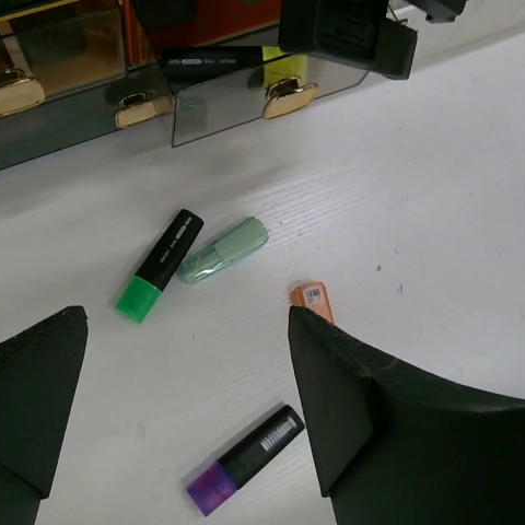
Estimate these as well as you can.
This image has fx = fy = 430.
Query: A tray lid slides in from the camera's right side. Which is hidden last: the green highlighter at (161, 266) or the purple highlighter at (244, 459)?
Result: the green highlighter
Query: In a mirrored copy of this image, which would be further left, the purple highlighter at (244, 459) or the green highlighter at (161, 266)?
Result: the purple highlighter
